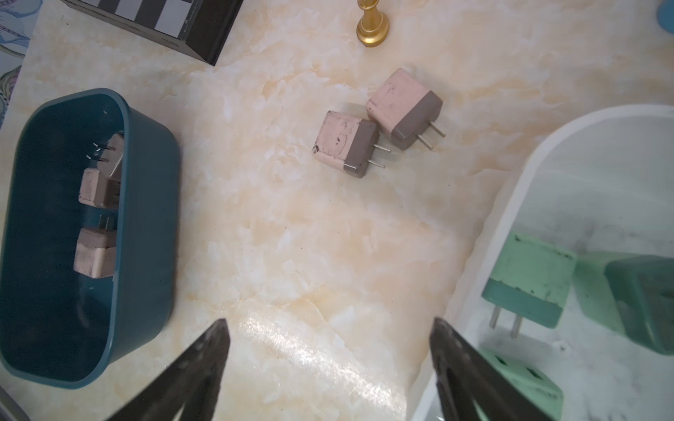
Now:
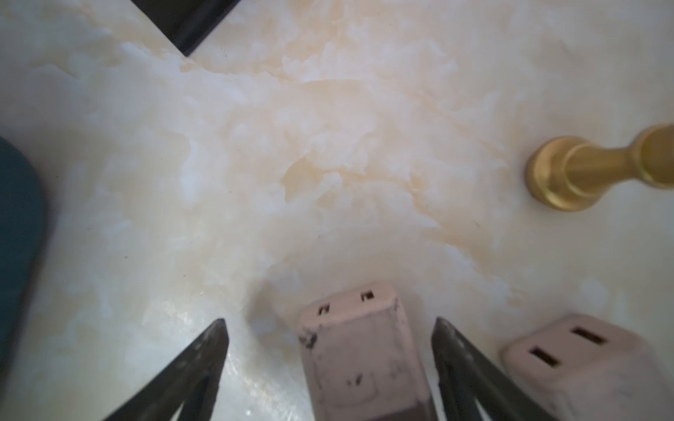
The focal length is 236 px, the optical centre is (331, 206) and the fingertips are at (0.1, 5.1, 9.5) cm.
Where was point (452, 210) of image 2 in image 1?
[333, 69]
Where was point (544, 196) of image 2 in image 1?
[365, 42]
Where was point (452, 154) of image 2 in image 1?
[327, 47]
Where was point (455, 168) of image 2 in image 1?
[330, 52]
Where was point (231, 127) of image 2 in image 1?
[238, 83]
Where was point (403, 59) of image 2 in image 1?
[297, 21]
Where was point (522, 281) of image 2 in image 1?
[372, 84]
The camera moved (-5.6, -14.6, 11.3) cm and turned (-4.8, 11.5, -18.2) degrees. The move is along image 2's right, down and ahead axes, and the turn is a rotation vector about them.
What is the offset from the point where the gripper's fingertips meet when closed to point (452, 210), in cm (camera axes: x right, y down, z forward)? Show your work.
Same point in image 1: (333, 69)
Lens distortion: small, but non-square pixels can throw off triangulation
Depth ≈ 10.8 cm
Right of the camera = (x - centre x) * depth / focal length = (452 - 331) * 10.8 / 236 = 5.5 cm
Down from the camera = (y - centre y) * depth / focal length = (210 - 206) * 10.8 / 236 = 0.2 cm
From the fingertips = (right, down, depth) - fingertips = (5.5, 0.2, 10.8) - (0.1, 5.1, 9.5) = (5.4, -4.9, 1.3) cm
Between the fingers? no
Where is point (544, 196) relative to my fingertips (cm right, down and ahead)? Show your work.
Same point in image 1: (365, 42)
Lens distortion: small
Corrected for the turn = (365, 42) rotated by (4.8, -11.5, 18.2) degrees = (373, 29)
Disparity in x = 373 - 544 = -171 px
Pixels from centre = 373 - 331 = 42 px
Depth = (focal length * move right - pixels from centre * move ahead) / disparity = (236 * (-5.6) - 42 * 11.3) / (-171) = (-1321.6 - 474.6) / (-171) = -1796.2 / (-171) = 10.5 cm
Right of the camera = (x - centre x) * depth / focal length = (544 - 331) * 10.5 / 236 = 9.5 cm
Down from the camera = (y - centre y) * depth / focal length = (196 - 206) * 10.5 / 236 = -0.4 cm
From the fingertips = (right, down, depth) - fingertips = (9.5, -0.4, 10.5) - (0.1, 5.1, 9.5) = (9.4, -5.5, 1.0) cm
Between the fingers? no
